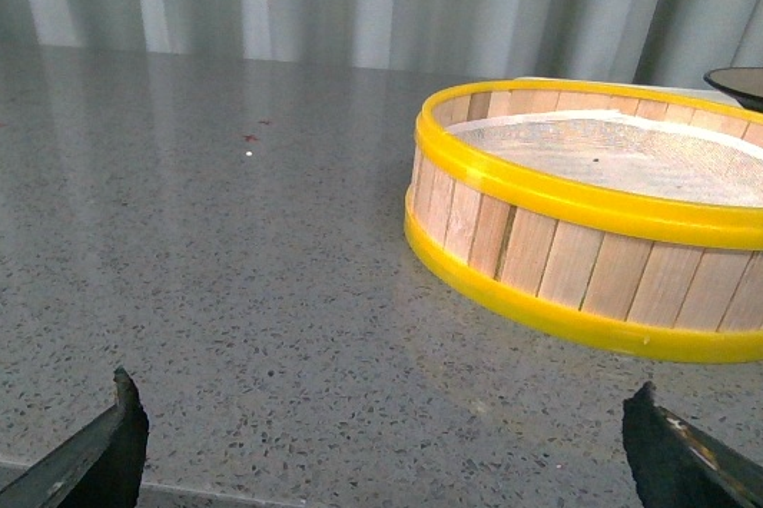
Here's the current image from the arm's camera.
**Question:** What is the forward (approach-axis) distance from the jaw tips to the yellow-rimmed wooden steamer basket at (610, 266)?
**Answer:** 12.1 cm.

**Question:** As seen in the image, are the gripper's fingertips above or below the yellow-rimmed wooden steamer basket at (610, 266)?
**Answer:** Below.

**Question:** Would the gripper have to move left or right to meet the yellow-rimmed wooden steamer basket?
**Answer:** Right.

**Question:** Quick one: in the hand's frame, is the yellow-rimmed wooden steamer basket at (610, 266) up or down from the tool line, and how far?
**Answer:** Down: 3.2 cm.

